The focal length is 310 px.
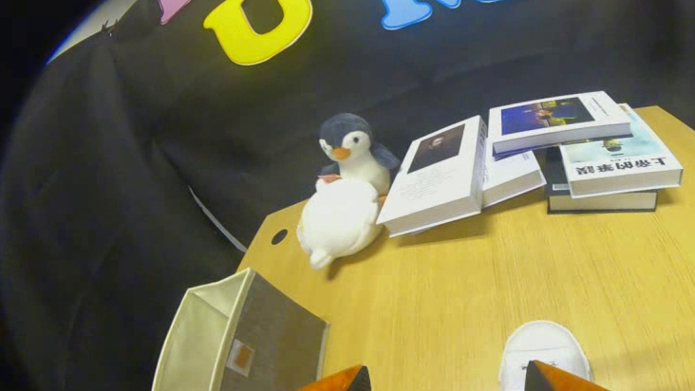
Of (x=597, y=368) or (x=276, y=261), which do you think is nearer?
(x=597, y=368)

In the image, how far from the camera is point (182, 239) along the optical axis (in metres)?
1.049

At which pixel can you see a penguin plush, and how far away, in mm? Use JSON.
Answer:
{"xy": [348, 156], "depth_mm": 584}

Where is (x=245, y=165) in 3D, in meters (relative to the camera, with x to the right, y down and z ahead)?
(-0.333, -0.118, 0.968)

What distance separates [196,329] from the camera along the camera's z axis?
43.9 centimetres

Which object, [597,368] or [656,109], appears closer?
[597,368]

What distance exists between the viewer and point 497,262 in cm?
36.1

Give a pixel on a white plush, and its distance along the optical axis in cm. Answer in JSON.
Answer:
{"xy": [339, 223], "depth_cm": 51.4}

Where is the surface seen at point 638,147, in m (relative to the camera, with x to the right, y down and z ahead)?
(0.381, -0.103, 0.287)

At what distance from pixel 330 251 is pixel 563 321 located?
384mm

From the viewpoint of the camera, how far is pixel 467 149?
47.8 cm

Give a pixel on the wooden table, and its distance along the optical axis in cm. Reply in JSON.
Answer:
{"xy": [666, 294], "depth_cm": 18.0}

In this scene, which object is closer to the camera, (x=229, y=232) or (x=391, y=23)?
(x=391, y=23)

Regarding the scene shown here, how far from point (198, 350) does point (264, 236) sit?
1.578 feet

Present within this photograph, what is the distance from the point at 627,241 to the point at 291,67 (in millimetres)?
802

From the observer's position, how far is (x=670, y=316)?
6.26 inches

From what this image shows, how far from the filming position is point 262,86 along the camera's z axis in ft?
2.570

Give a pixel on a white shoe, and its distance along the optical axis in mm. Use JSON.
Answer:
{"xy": [546, 342], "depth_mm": 196}

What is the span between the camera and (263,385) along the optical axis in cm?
29.4

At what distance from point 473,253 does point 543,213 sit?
127mm

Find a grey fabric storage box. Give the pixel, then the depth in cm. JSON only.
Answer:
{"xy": [238, 356], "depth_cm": 29.3}

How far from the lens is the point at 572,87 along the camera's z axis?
51.5 cm
